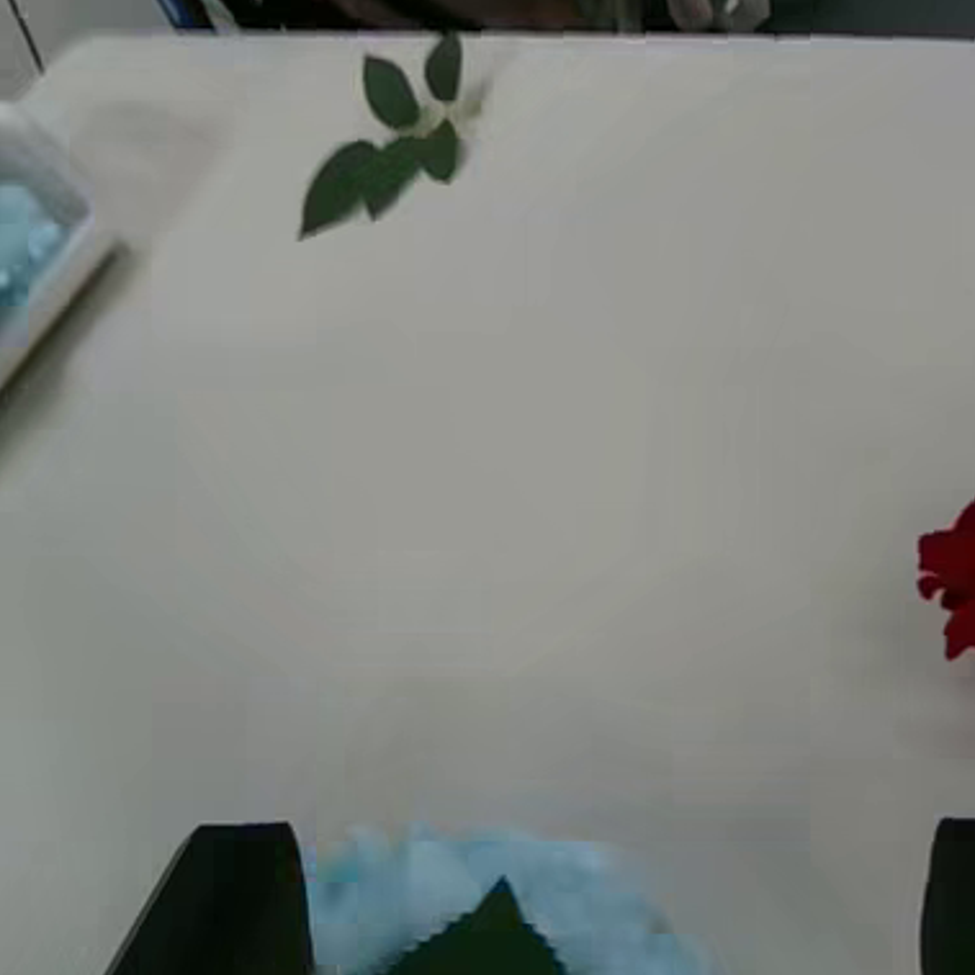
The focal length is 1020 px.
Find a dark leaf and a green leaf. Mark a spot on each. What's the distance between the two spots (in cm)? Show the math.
Dark leaf: pixel (443, 70), depth ~ 60.7 cm
Green leaf: pixel (340, 183), depth ~ 62.4 cm
Difference across the image ~ 9.3 cm
Depth difference = 62.4 - 60.7 = 1.7 cm
Distance = sqrt(difference across the image**2 + depth difference**2) = sqrt(9.3**2 + 1.7**2) = 9.5 cm
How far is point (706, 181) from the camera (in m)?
0.48
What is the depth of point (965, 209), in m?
0.40
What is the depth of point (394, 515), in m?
0.47
